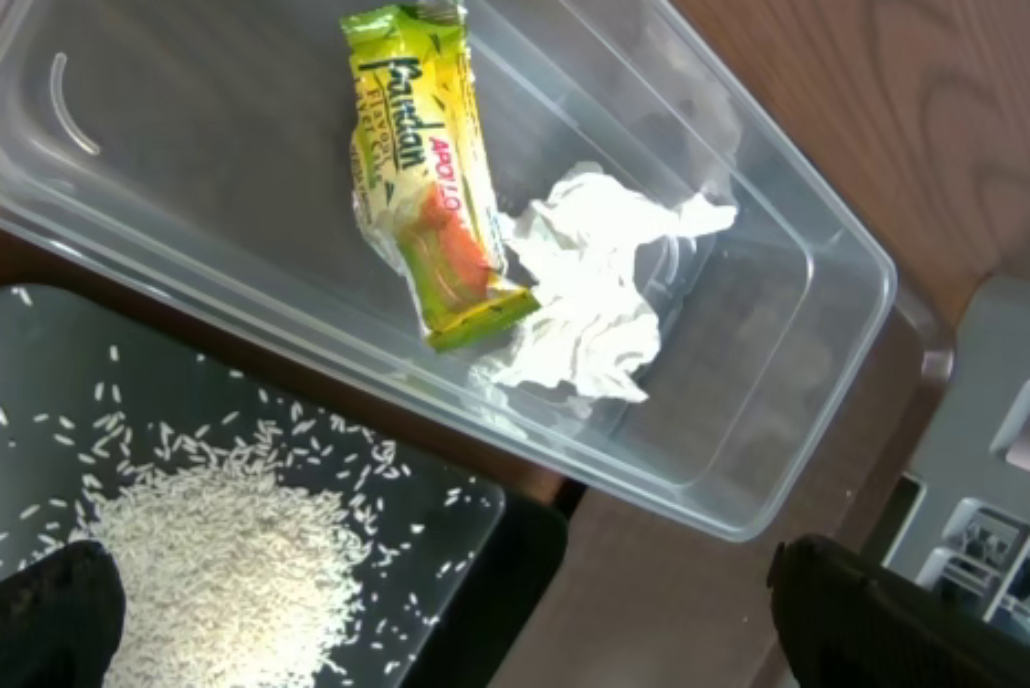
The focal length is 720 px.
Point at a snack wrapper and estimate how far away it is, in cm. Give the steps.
Position in the image: (423, 197)
Endpoints: (384, 7), (467, 342)
Size in the image = √((467 - 384)² + (342 - 7)²) = 345 px
Actual size ≈ 12.8 cm
Distance from the camera = focal length · actual size / size in the image = 720 · 12.8 / 345 = 26.7 cm
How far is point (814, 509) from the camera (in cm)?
51.5
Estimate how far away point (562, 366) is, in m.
0.333
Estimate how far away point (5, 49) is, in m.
0.212
